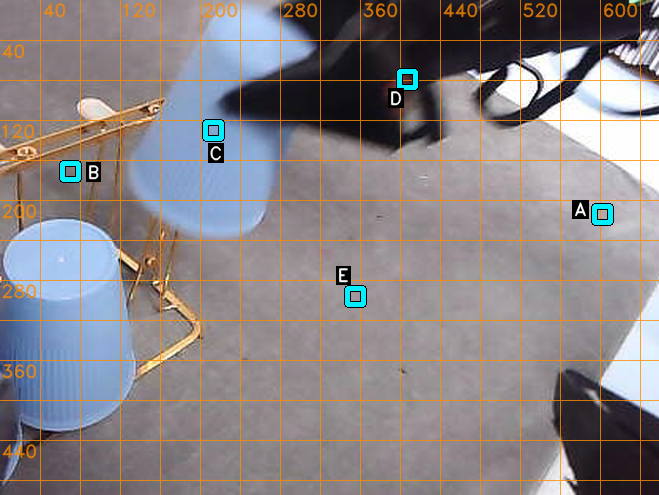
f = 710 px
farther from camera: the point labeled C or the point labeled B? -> the point labeled B
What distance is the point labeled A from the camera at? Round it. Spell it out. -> eighty-six centimetres
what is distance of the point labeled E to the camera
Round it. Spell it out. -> sixty-four centimetres
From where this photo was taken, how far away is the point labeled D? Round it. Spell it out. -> thirty-one centimetres
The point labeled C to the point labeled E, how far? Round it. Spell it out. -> thirty-two centimetres
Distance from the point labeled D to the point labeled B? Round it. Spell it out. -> forty-two centimetres
